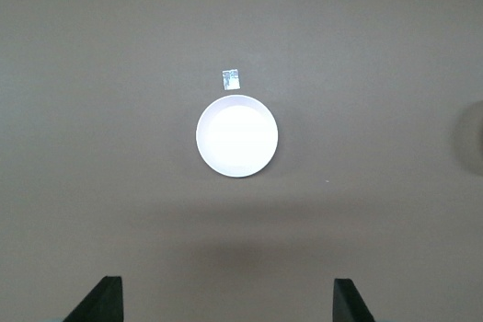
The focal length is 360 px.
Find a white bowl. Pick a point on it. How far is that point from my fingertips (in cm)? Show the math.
Where the fingertips would meet: pixel (229, 285), depth ≈ 16.4 cm
White bowl: pixel (235, 130), depth ≈ 56.4 cm
Ahead = object depth − fingertip depth = 56.4 − 16.4 = 40.0 cm
Right of the fingertips ≈ -1.5 cm
Down from the fingertips ≈ -9.4 cm
Straight-line distance = √(ahead² + right² + down²) = √(40.0² + (-1.5)² + (-9.4)²) = 41.1 cm
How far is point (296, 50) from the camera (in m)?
0.553
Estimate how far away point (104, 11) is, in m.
0.561
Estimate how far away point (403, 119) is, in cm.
55.3
